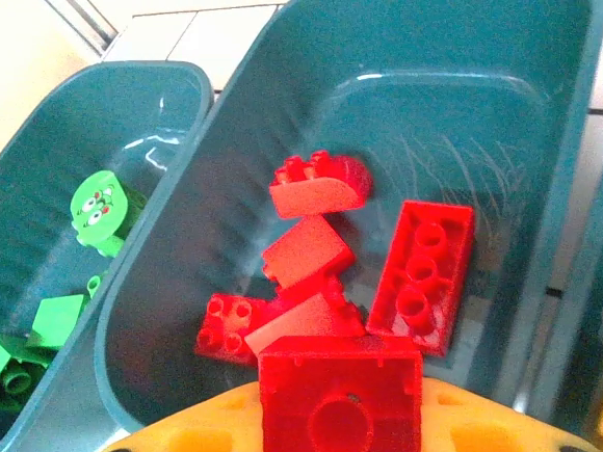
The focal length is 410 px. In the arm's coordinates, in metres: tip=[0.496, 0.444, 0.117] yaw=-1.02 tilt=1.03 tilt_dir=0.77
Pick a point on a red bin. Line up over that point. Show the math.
Red bin: at (467, 104)
Where the gripper would land: (340, 405)
Error right in the image: about 0.049 m
Error up in the image: about 0.170 m
Image right, in the arm's axes = (cos(yaw), sin(yaw)) = (cos(-1.02), sin(-1.02)) = (0.523, -0.852)
Image up, in the arm's axes = (-sin(yaw), cos(yaw)) = (0.852, 0.523)
Move = error right * image right + error up * image up = 0.049 * (0.523, -0.852) + 0.170 * (0.852, 0.523) = (0.170, 0.047) m
Goal = tip + move = (0.496, 0.444) + (0.170, 0.047) = (0.666, 0.491) m
Distance to move = sqrt(0.170^2 + 0.047^2) = 0.176 m
Lined up already (within 0.02 m)? 0.176 >= 0.02, so no
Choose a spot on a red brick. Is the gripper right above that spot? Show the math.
Red brick: at (339, 416)
Where the gripper would land: (340, 405)
Error right in the image: about 0.007 m
Error up in the image: about -0.006 m
Image right, in the arm's axes = (cos(yaw), sin(yaw)) = (cos(-1.02), sin(-1.02)) = (0.523, -0.852)
Image up, in the arm's axes = (-sin(yaw), cos(yaw)) = (0.852, 0.523)
Move = error right * image right + error up * image up = 0.007 * (0.523, -0.852) + (-0.006) * (0.852, 0.523) = (-0.001, -0.009) m
Goal = tip + move = (0.496, 0.444) + (-0.001, -0.009) = (0.495, 0.435) m
Distance to move = sqrt((-0.001)^2 + (-0.009)^2) = 0.009 m
Lined up (within 0.02 m)? 0.009 < 0.02, so yes
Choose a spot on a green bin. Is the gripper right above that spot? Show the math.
Green bin: at (62, 135)
Where the gripper would land: (340, 405)
Error right in the image: about -0.223 m
Error up in the image: about 0.207 m
Image right, in the arm's axes = (cos(yaw), sin(yaw)) = (cos(-1.02), sin(-1.02)) = (0.523, -0.852)
Image up, in the arm's axes = (-sin(yaw), cos(yaw)) = (0.852, 0.523)
Move = error right * image right + error up * image up = -0.223 * (0.523, -0.852) + 0.207 * (0.852, 0.523) = (0.060, 0.298) m
Goal = tip + move = (0.496, 0.444) + (0.060, 0.298) = (0.556, 0.742) m
Distance to move = sqrt(0.060^2 + 0.298^2) = 0.304 m
Lined up (within 0.02 m)? 0.304 >= 0.02, so no
